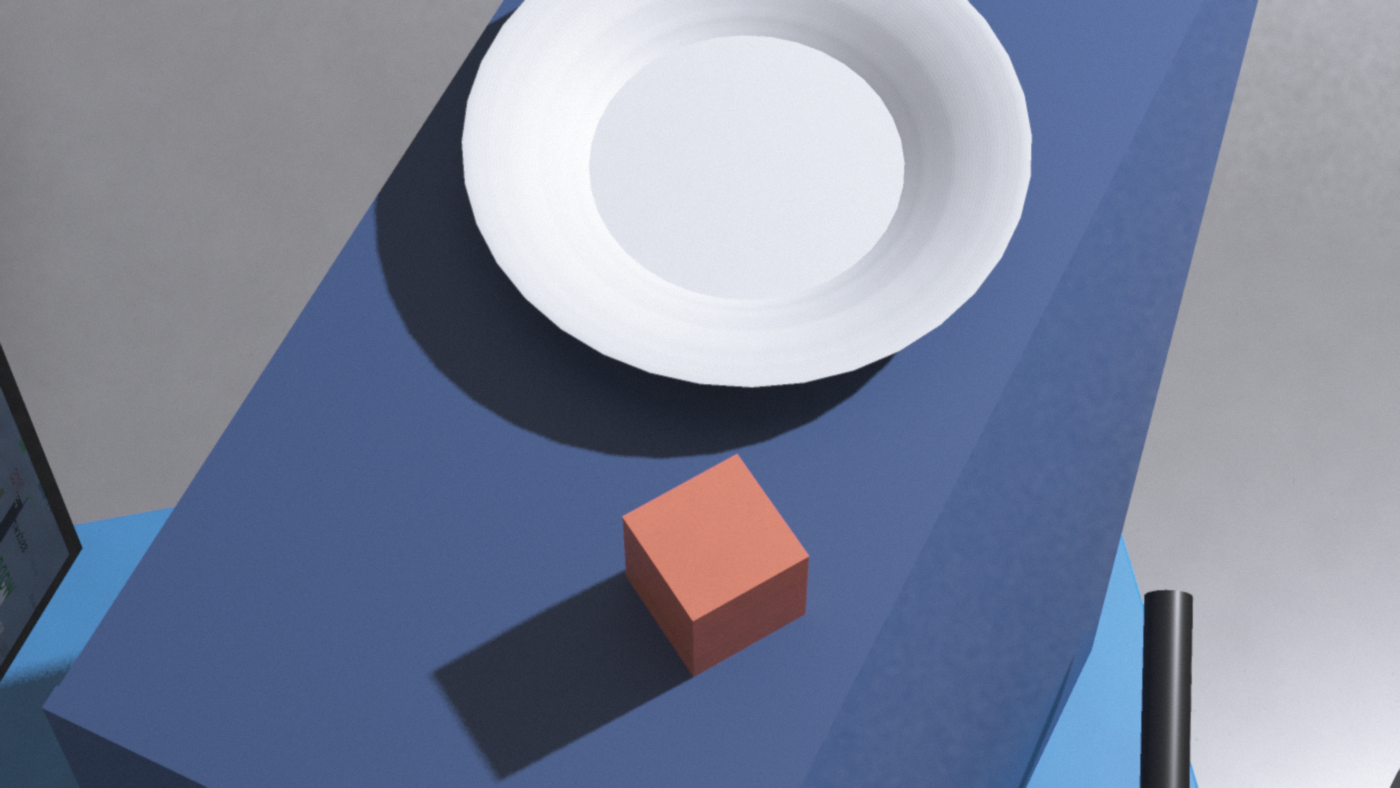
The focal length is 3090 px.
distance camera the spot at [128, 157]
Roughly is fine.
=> 2.7 m
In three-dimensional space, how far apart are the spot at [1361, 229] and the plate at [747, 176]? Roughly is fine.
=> 1.9 m
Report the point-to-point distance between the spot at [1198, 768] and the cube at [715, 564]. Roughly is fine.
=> 1.7 m
